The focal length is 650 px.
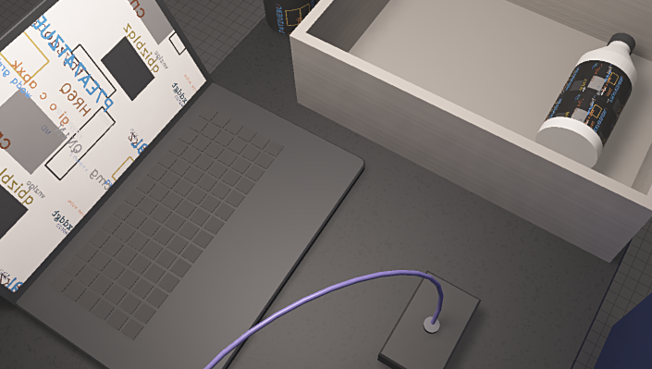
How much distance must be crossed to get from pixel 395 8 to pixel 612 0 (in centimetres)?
27.1

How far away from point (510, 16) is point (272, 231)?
0.435m

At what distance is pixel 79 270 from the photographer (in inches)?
26.81

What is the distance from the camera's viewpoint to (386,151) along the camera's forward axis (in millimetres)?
755

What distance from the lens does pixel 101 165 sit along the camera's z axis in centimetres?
70.3

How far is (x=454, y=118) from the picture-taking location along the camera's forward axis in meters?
0.636

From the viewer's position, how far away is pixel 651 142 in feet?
2.442

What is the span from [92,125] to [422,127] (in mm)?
345

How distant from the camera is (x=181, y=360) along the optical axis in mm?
633

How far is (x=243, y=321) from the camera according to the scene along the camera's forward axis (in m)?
0.649

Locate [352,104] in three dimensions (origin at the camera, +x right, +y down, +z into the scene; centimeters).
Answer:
(3.0, -9.0, 72.3)

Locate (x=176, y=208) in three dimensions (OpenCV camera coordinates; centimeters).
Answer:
(-16.4, 2.6, 71.4)

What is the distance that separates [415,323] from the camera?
24.74 inches

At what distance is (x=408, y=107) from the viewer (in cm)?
66.7

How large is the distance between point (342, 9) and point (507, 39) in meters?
0.232

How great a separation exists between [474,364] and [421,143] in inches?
9.35

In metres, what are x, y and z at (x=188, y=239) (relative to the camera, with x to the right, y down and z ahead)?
(-0.147, 0.059, 0.695)
